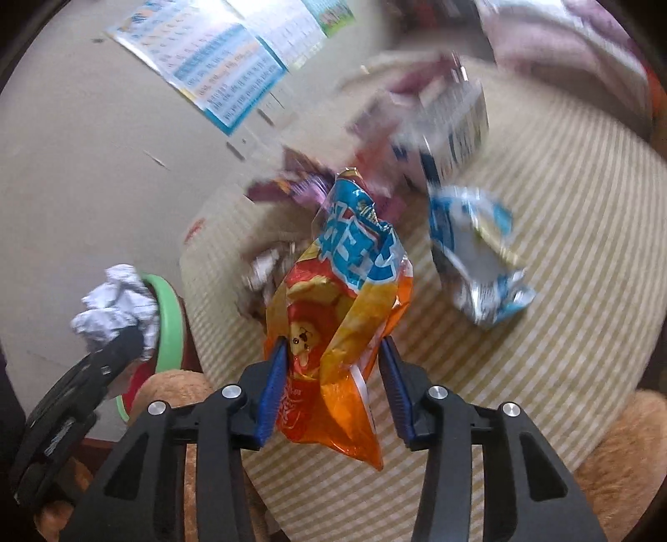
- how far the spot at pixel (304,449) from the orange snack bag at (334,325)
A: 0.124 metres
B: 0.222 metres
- A
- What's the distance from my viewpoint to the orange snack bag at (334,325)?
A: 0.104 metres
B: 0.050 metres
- A
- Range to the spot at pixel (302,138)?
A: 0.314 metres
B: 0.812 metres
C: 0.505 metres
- A
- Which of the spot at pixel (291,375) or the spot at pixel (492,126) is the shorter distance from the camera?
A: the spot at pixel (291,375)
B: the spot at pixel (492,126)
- A
